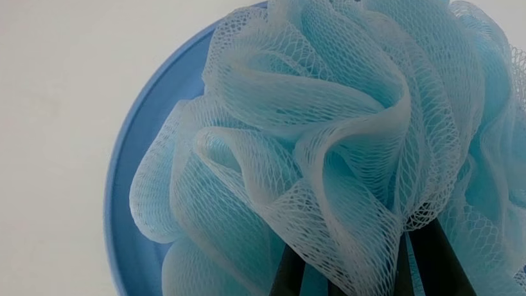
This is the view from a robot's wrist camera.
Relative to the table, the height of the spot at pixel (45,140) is 0.0in.
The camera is 8.6in above the table.
